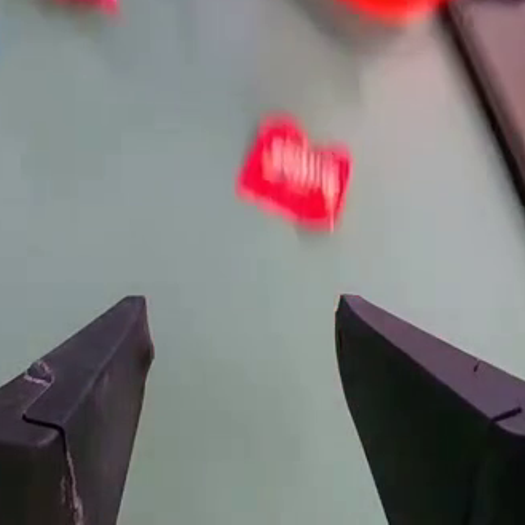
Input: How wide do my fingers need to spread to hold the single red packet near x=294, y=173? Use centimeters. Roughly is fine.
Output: Something like 8 centimeters.
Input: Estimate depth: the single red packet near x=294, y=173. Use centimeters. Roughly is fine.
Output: The single red packet near x=294, y=173 sits about 40 centimeters away.
